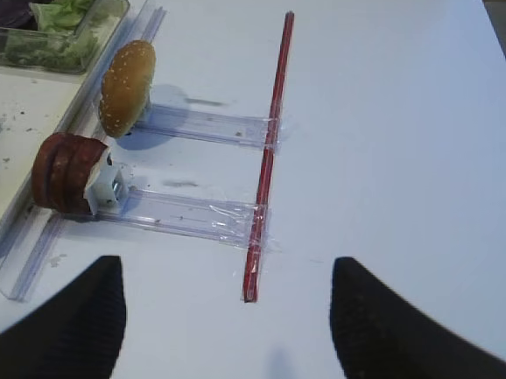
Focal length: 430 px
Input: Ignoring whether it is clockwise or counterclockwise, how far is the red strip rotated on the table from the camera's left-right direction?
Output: 82 degrees
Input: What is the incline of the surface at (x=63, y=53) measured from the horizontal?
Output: 85 degrees
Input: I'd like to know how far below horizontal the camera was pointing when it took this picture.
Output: 53 degrees
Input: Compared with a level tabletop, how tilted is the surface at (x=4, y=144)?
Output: 1 degree
